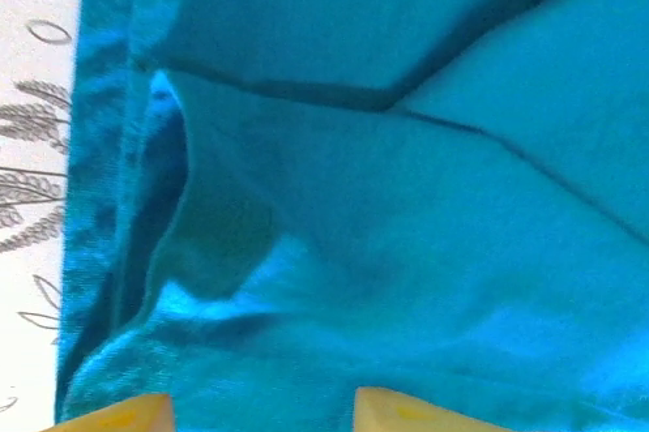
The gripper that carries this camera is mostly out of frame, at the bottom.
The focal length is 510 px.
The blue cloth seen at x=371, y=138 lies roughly 6.9 centimetres from the fingertips.
